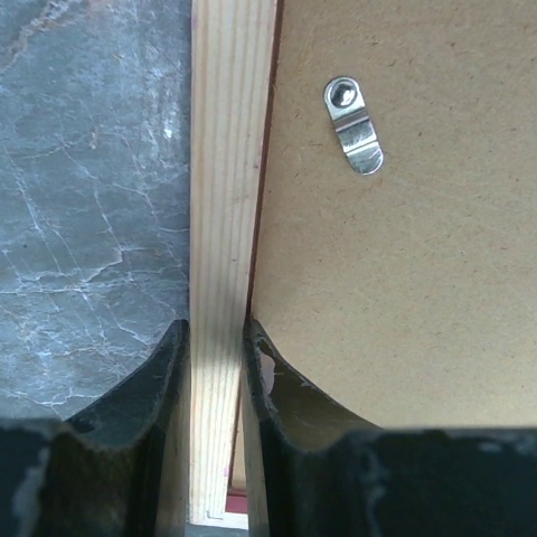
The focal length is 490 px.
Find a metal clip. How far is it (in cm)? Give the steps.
Location: (356, 133)
Opposite edges: (335, 79), (371, 173)
Size in pixels = sqrt((371 - 335)^2 + (173 - 79)^2) = 101 px
True size: about 2.6 cm
Depth = focal length * true size / size in pixels = 490 * 2.6 / 101 = 12.6 cm
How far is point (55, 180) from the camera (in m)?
0.134
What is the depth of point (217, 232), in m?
0.137
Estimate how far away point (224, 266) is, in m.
0.144
